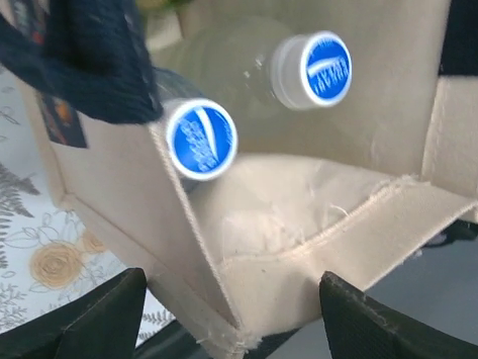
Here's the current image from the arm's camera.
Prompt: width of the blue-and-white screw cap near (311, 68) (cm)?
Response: 3.5 cm

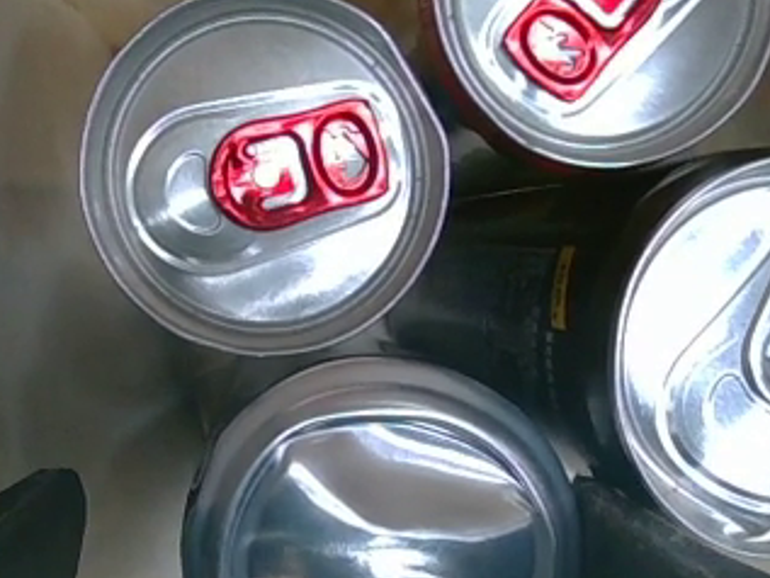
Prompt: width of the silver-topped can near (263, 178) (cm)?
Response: 5.0 cm

